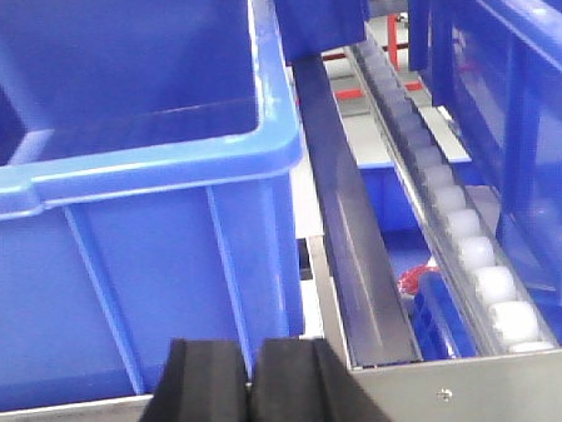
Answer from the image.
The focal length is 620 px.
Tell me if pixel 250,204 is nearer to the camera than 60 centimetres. yes
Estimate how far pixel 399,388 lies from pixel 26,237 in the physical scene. 0.212 metres
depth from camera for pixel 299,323 0.345 metres
